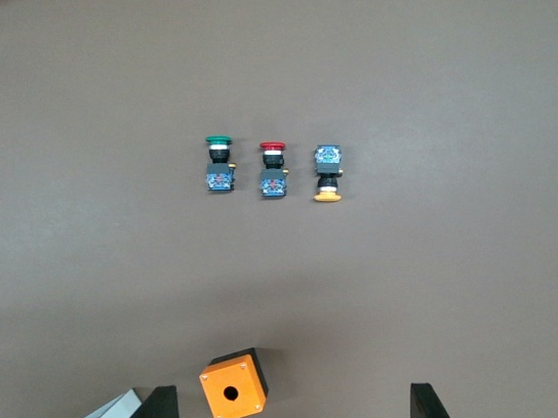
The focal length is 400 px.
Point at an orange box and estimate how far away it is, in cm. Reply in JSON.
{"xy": [234, 386], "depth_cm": 57.2}
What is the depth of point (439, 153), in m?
0.587
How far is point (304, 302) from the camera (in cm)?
62.0
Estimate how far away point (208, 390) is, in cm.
57.4
